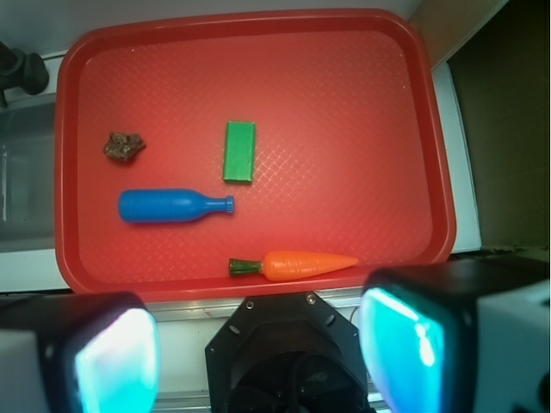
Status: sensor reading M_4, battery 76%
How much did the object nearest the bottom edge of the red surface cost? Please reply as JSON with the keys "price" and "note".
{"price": null, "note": "The price can't be told from a photo."}
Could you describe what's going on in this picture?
A camera looks down at a red tray with a few small objects spread out on it, including a blue bottle, a green block, an orange carrot and a rough brown lump. Parts of a dark gripper with glowing blue-white areas show at the bottom of the view. Nothing is being held at the moment.
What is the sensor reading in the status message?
The sensor reading is M_4.
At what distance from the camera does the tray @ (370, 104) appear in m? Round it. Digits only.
0.30
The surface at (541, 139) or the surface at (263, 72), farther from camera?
surface at (263, 72)
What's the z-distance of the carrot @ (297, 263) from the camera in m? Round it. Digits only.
0.27
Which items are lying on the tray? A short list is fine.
Blue bottle, green block, carrot, brown lump
